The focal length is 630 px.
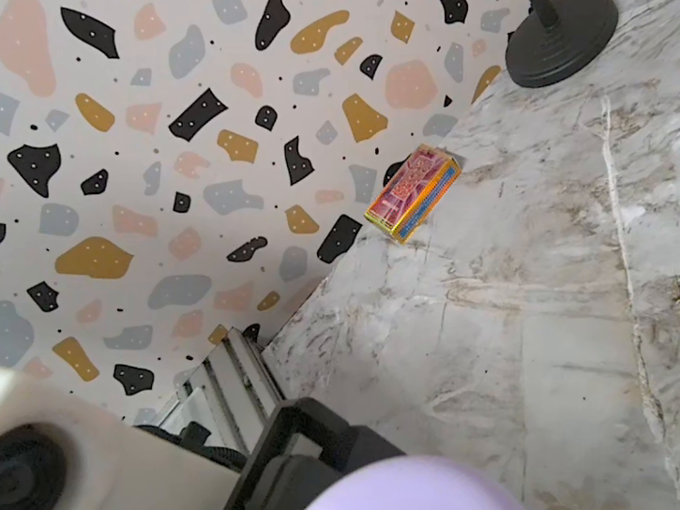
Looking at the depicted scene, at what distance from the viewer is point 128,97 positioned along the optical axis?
60.8cm

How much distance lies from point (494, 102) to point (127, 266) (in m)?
0.39

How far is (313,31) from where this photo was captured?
64.5cm

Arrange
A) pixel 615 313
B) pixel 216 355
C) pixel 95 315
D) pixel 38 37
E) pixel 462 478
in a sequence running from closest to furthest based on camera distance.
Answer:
pixel 462 478 < pixel 615 313 < pixel 38 37 < pixel 95 315 < pixel 216 355

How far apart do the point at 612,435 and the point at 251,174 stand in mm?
440

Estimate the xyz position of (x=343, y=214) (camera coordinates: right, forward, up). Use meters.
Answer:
(0.009, 0.716, 0.042)

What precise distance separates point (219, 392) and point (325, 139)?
0.876 ft

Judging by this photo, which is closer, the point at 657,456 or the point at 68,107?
the point at 657,456

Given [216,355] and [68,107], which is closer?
[68,107]

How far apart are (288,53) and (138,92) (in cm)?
14.2

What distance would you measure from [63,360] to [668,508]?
0.56 meters

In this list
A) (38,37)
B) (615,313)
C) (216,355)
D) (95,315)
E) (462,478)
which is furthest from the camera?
(216,355)

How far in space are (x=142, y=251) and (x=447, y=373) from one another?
0.34m

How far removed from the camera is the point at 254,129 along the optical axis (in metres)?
0.66

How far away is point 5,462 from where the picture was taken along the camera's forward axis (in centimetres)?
12.2

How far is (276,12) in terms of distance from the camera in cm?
62.8

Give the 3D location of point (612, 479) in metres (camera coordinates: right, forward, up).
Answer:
(0.156, 0.336, -0.120)

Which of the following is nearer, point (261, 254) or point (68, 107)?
point (68, 107)

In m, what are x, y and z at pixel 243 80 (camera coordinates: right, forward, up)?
(-0.087, 0.637, 0.157)

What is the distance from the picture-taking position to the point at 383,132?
0.70 metres

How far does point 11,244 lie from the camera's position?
614mm

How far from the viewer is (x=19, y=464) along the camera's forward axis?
124mm

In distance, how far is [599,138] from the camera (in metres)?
0.49
